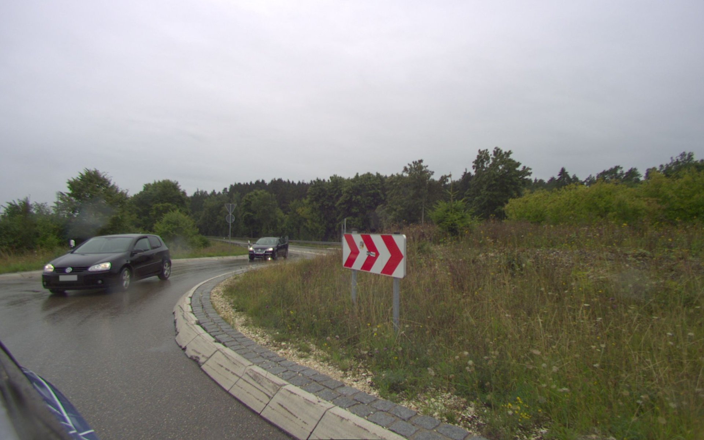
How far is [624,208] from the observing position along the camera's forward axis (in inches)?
365

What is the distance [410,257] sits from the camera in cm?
435

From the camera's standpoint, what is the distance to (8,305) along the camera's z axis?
754 centimetres

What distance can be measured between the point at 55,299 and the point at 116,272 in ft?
4.49

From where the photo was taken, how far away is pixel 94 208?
869 inches

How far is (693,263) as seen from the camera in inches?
206

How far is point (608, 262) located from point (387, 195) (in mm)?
56044

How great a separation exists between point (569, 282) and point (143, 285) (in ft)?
34.1

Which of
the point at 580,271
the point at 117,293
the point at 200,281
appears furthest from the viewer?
the point at 200,281

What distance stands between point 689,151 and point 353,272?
178ft

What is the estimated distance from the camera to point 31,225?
18.8m

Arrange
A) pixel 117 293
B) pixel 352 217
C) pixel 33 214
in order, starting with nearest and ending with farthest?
pixel 117 293 < pixel 33 214 < pixel 352 217

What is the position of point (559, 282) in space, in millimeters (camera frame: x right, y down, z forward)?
(3008, 877, 5165)

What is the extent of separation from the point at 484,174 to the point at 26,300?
4187cm

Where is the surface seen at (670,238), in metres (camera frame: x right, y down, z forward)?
(5.93, 0.36, 6.71)

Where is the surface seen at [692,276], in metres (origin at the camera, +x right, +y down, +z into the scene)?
(4.72, 0.76, 4.99)

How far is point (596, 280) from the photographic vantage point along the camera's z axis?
4.51m

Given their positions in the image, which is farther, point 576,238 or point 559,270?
point 576,238

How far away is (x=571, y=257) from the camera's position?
20.7ft

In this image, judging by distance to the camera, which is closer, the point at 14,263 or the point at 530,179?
the point at 14,263

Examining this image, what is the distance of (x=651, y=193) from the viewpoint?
1035 cm

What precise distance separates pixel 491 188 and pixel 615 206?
105 feet

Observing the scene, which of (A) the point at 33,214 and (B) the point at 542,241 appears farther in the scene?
(A) the point at 33,214
